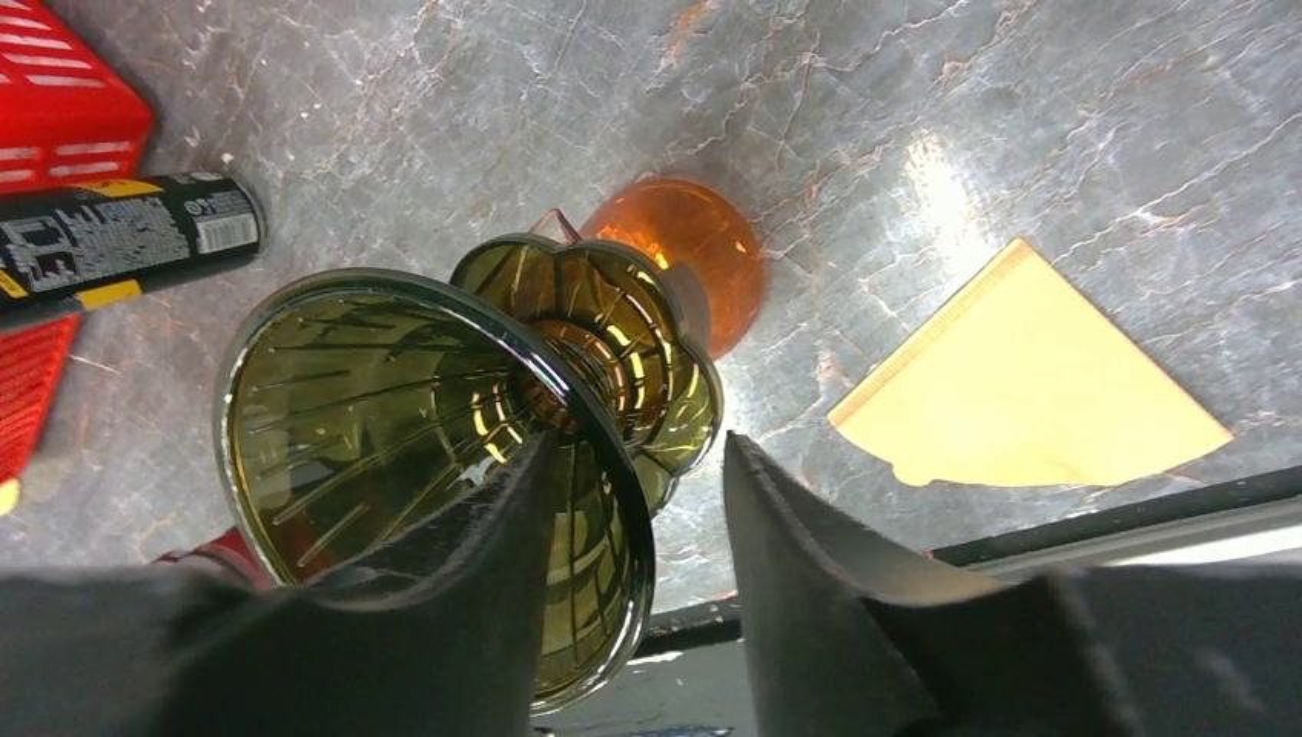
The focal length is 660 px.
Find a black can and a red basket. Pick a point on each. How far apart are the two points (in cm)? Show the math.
Black can: at (115, 238), depth ≈ 30.3 cm
Red basket: at (74, 123), depth ≈ 32.8 cm
Difference across the image ≈ 7.4 cm
Depth difference = 32.8 - 30.3 = 2.5 cm
Distance = √(difference across the image² + depth difference²) = √(7.4² + 2.5²) = 7.8 cm
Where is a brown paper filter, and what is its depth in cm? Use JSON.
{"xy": [1015, 399], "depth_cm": 29.1}
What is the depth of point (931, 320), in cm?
29.0
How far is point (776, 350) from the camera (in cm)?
31.7
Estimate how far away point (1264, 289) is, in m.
0.25
